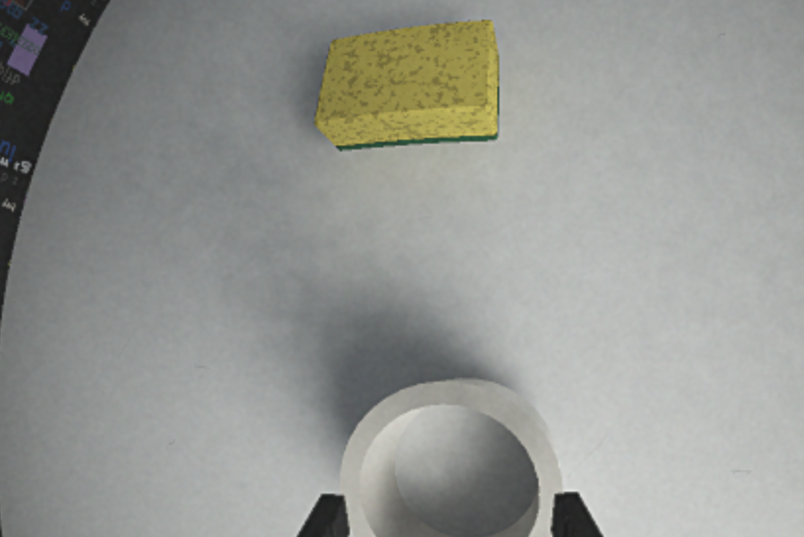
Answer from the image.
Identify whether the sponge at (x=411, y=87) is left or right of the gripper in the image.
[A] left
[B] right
A

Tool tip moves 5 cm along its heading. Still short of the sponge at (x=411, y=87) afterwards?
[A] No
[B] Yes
B

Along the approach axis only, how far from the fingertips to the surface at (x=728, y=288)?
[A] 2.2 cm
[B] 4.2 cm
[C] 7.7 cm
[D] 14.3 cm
C

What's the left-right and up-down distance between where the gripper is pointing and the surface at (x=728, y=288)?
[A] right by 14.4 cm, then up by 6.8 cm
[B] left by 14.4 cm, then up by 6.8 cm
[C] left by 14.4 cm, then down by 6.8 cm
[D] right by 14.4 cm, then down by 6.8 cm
A

